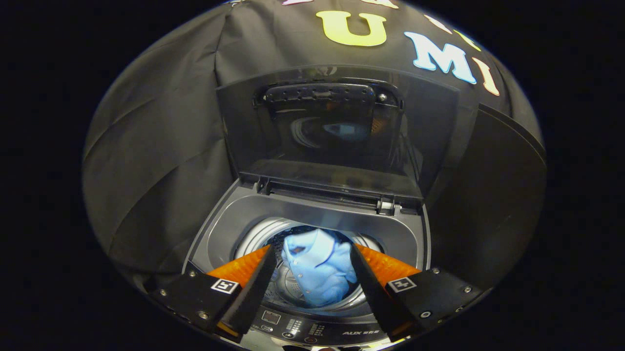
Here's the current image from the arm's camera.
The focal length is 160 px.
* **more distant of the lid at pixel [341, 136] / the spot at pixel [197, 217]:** the spot at pixel [197, 217]
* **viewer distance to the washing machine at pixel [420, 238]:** 185 millimeters
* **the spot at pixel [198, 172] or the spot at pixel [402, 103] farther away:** the spot at pixel [198, 172]
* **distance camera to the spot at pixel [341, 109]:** 171 millimeters
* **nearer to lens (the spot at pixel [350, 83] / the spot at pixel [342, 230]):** the spot at pixel [350, 83]
